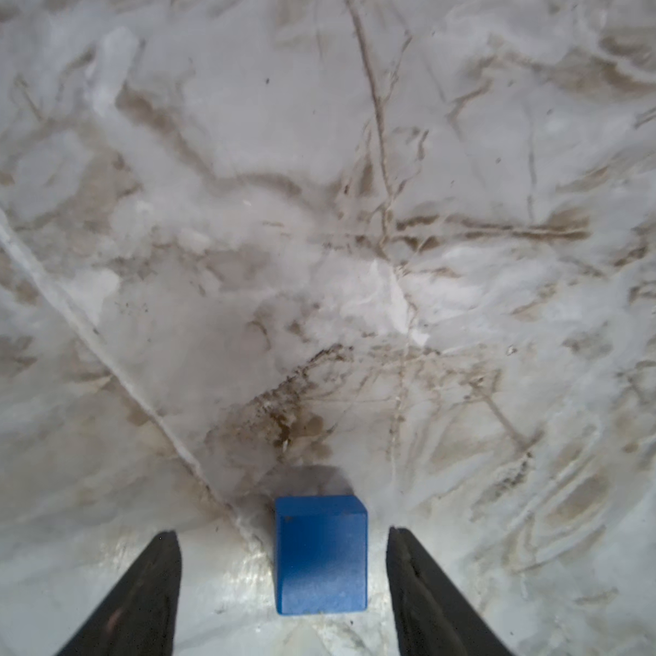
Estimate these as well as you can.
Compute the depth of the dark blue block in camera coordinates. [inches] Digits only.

4.7

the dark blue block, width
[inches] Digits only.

1.2

